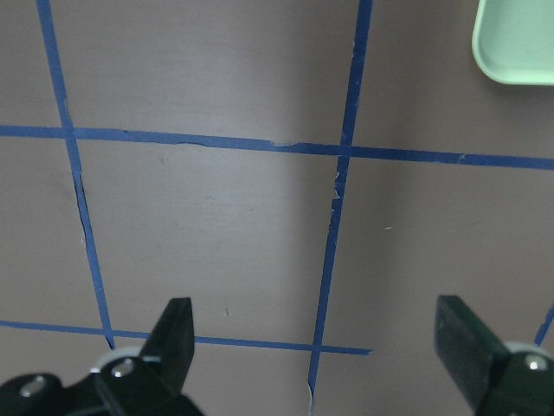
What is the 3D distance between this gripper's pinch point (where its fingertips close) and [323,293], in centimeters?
26.7

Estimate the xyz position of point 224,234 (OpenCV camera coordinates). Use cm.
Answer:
(-5.7, 2.7, 39.0)

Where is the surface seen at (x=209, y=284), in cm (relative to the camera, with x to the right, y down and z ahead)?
(-7.8, 8.1, 42.0)

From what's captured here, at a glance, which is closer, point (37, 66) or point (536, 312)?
point (37, 66)

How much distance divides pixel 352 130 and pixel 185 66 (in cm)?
14.4

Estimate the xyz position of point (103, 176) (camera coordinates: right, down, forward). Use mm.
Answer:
(-164, -28, 367)

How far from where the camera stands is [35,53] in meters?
0.320

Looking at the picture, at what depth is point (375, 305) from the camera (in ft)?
1.395

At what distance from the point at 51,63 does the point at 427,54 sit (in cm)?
29.5

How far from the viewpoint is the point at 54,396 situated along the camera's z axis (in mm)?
92

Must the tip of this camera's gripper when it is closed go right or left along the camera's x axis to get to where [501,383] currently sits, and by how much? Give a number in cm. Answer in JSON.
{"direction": "right", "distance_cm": 3.8}

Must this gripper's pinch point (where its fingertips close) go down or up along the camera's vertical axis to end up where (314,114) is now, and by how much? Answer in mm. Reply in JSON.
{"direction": "up", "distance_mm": 114}

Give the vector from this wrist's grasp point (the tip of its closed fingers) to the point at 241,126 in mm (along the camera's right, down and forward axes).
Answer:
(-47, -106, 181)

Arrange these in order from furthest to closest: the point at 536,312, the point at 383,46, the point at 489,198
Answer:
the point at 536,312 → the point at 489,198 → the point at 383,46

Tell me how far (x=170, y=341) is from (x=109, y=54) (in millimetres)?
276

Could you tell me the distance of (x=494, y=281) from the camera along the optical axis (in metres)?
0.405

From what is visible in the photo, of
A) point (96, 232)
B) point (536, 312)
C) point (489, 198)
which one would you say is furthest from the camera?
point (536, 312)

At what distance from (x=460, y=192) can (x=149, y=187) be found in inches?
11.07

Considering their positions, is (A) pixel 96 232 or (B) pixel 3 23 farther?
(A) pixel 96 232

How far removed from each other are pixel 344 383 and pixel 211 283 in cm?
20.7

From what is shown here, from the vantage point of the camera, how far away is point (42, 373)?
3.86 inches

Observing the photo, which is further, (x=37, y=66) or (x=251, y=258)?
(x=251, y=258)

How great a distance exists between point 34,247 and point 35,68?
0.181 metres

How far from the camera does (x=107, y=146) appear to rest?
35.4 cm

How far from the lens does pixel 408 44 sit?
305 millimetres

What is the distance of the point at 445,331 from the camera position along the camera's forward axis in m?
0.135

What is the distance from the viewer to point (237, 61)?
316 millimetres
